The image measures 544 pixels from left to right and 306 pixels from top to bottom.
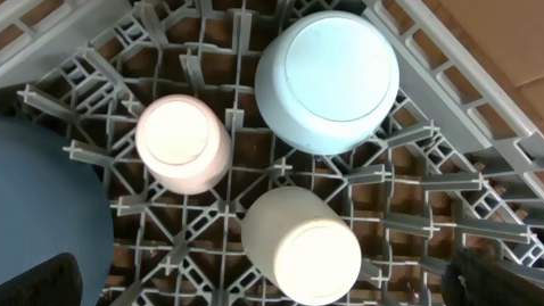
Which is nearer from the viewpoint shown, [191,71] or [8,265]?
[8,265]

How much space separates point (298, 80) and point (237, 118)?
5.7 centimetres

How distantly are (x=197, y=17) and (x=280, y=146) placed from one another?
151 mm

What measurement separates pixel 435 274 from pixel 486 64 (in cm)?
19.9

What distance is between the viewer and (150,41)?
1.133 ft

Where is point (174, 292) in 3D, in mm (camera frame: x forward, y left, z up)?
(323, 86, -124)

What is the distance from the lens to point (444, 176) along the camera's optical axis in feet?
1.124

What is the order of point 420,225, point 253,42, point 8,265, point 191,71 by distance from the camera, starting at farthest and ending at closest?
point 253,42 → point 420,225 → point 191,71 → point 8,265

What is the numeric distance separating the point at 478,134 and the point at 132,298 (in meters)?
0.328

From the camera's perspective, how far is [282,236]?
0.231 m

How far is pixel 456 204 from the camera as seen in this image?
367 millimetres

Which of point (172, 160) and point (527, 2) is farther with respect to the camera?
point (527, 2)

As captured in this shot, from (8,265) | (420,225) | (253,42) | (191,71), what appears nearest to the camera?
(8,265)

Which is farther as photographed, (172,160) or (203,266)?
(203,266)

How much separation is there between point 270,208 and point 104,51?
0.734 ft

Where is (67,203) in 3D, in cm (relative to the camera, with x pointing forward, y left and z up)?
(25.0, 14.2, -3.5)

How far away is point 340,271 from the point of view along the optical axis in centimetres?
23.1

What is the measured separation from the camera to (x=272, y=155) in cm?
35.1

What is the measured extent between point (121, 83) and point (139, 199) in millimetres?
107

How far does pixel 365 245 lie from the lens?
0.355 meters

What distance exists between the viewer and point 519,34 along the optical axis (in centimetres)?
35.1

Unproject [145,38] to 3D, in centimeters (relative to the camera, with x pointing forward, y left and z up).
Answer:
(34.4, 12.1, 10.9)

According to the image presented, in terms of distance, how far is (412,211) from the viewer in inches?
14.34
